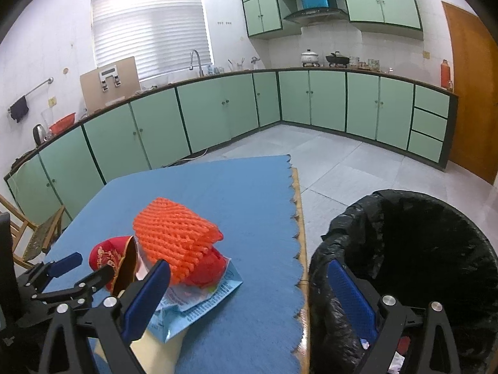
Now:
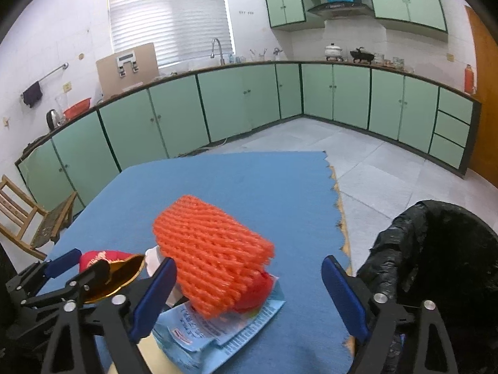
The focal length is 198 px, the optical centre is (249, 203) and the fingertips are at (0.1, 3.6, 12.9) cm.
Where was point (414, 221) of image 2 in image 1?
[366, 209]
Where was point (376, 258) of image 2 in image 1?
[325, 243]
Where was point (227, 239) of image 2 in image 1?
[184, 224]
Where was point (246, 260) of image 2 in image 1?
[196, 238]
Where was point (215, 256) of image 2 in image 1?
[174, 237]
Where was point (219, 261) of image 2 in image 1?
[177, 240]
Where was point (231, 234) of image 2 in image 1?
[187, 221]
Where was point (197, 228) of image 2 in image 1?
[164, 219]
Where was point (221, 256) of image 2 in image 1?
[179, 237]
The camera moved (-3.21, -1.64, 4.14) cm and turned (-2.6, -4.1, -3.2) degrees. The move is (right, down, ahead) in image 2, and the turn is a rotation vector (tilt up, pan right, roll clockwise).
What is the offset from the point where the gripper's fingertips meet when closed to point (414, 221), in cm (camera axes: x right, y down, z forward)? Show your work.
Same point in image 1: (366, 209)
Lens distortion: too large to triangulate
Depth ~ 18.8 cm
Right of the camera ~ 21.4 cm
Down from the camera ~ 2.4 cm
Offset = (right, down, depth) - fingertips = (21.4, 2.4, 18.8) - (0.1, 3.6, 12.9) = (21.3, -1.2, 5.9) cm
Between the fingers? no
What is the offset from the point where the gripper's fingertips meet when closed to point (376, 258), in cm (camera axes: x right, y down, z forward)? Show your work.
Same point in image 1: (325, 243)
Lens distortion: too large to triangulate
Depth ~ 17.3 cm
Right of the camera ~ 13.5 cm
Down from the camera ~ 6.0 cm
Offset = (right, down, depth) - fingertips = (13.5, 6.0, 17.3) - (0.1, 3.6, 12.9) = (13.4, 2.4, 4.4) cm
Between the fingers? no
